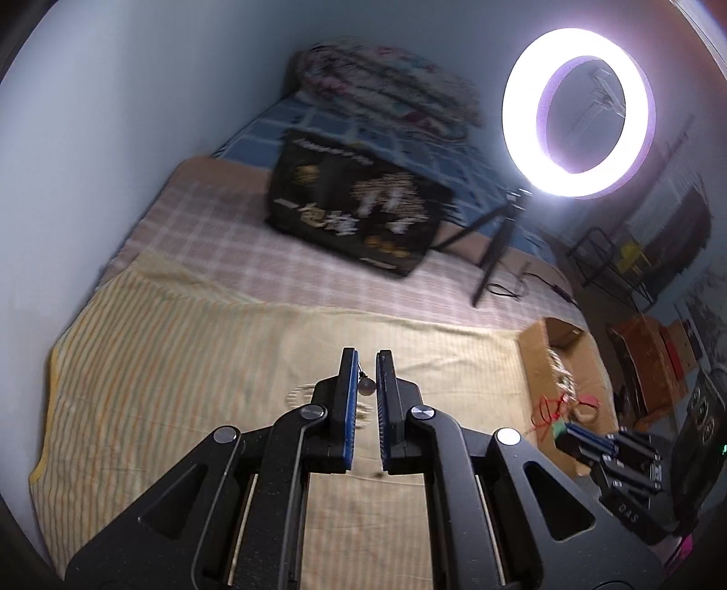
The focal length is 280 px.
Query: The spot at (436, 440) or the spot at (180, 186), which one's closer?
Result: The spot at (436, 440)
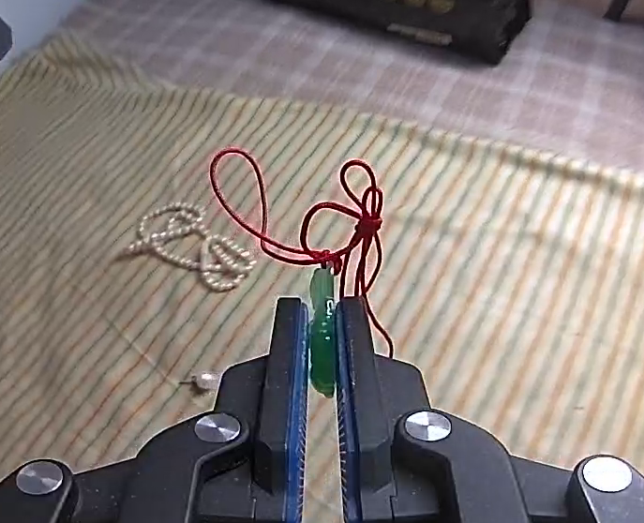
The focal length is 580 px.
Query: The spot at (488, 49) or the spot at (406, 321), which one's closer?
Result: The spot at (406, 321)
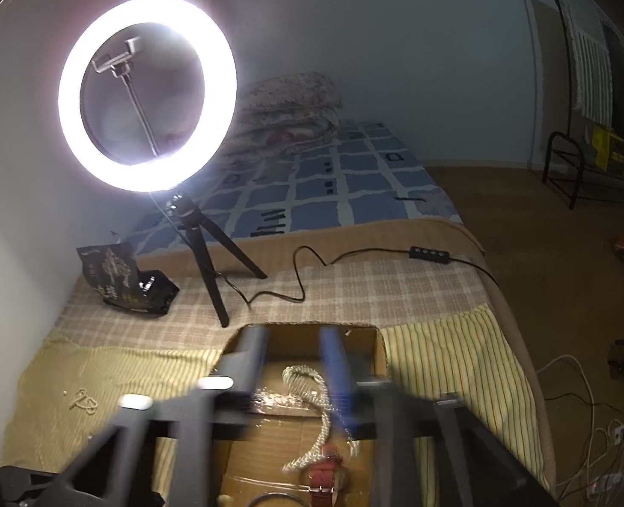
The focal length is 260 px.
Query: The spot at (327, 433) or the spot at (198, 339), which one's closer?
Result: The spot at (327, 433)
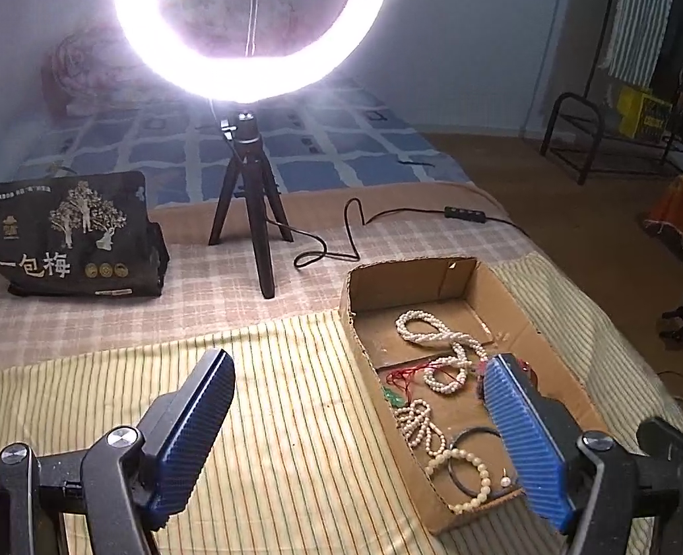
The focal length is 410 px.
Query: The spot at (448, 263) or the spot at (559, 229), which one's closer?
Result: The spot at (448, 263)
